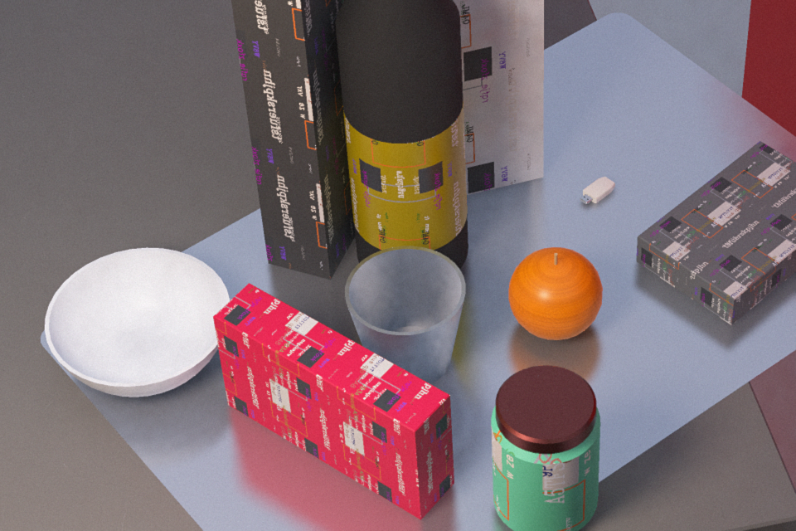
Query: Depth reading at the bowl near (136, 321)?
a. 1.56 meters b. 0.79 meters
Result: a
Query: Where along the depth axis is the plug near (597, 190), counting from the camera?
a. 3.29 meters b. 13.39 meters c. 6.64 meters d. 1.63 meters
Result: d
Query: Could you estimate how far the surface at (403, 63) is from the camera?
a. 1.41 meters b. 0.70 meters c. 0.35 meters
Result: a
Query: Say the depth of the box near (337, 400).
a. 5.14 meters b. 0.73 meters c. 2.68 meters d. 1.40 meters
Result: d
